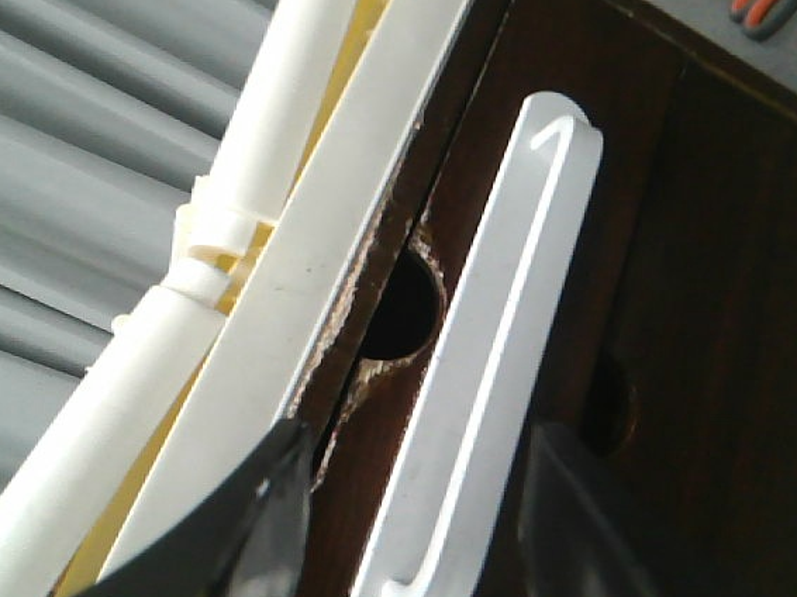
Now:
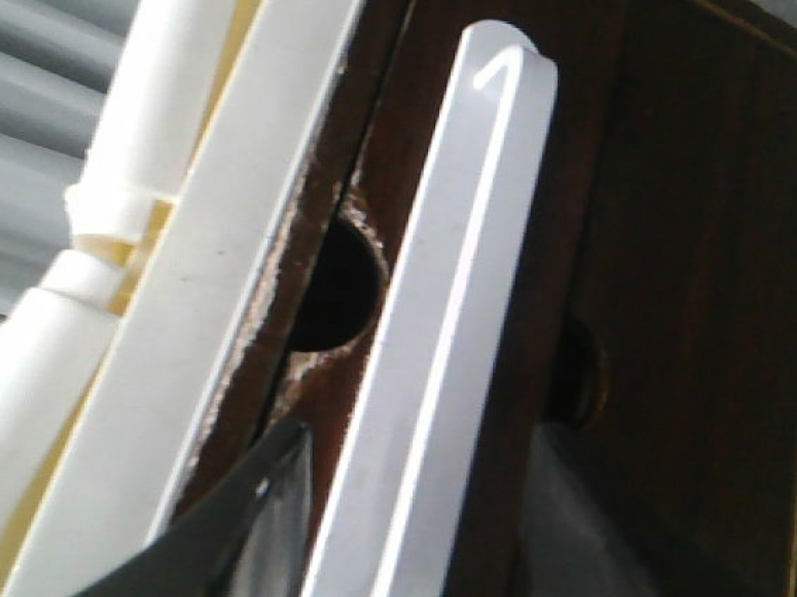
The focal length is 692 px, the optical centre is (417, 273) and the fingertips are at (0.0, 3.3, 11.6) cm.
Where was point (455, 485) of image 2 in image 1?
[498, 482]
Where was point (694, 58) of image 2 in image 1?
[731, 135]
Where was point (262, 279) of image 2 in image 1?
[342, 295]
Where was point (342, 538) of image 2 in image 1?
[397, 520]
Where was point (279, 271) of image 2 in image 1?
[356, 289]
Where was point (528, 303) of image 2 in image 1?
[568, 335]
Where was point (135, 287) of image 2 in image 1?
[239, 293]
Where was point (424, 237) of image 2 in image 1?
[479, 271]
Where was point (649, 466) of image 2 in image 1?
[670, 489]
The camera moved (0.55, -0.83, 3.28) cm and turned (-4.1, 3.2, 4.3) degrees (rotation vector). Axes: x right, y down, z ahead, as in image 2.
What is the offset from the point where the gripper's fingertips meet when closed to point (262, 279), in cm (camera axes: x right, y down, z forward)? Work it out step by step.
In image 1: (342, 295)
Lens distortion: small
Without the rotation = (342, 295) rotated by (4.1, -3.2, -4.3) degrees = (303, 253)
Parallax in x = 303 - 262 = 41 px
Pixels from centre = 303 - 417 = -114 px
Depth = (focal length * move right - pixels from centre * move ahead) / parallax = (692 * 0.55 - (-114) * 3.28) / 41 = (380.6 - (-373.92)) / 41 = 754.52 / 41 = 18.4 cm
Right of the camera = (x - centre x) * depth / focal length = (262 - 417) * 18.4 / 692 = -4.1 cm
Down from the camera = (y - centre y) * depth / focal length = (279 - 273) * 18.4 / 692 = 0.2 cm
From the fingertips = (right, down, depth) - fingertips = (-4.1, 0.2, 18.4) - (0.0, 3.3, 11.6) = (-4.1, -3.1, 6.8) cm
Is that point where the fingertips would close? no
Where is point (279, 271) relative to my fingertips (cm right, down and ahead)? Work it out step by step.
In image 1: (356, 289)
Lens distortion: small
Without the rotation = (356, 289) rotated by (4.1, -3.2, -4.3) degrees = (316, 245)
Parallax in x = 316 - 279 = 37 px
Pixels from centre = 316 - 417 = -101 px
Depth = (focal length * move right - pixels from centre * move ahead) / parallax = (692 * 0.55 - (-101) * 3.28) / 37 = (380.6 - (-331.28)) / 37 = 711.88 / 37 = 19.2 cm
Right of the camera = (x - centre x) * depth / focal length = (279 - 417) * 19.2 / 692 = -3.8 cm
Down from the camera = (y - centre y) * depth / focal length = (271 - 273) * 19.2 / 692 = -0.1 cm
From the fingertips = (right, down, depth) - fingertips = (-3.8, -0.1, 19.2) - (0.0, 3.3, 11.6) = (-3.8, -3.4, 7.6) cm
Is that point where the fingertips would close? no
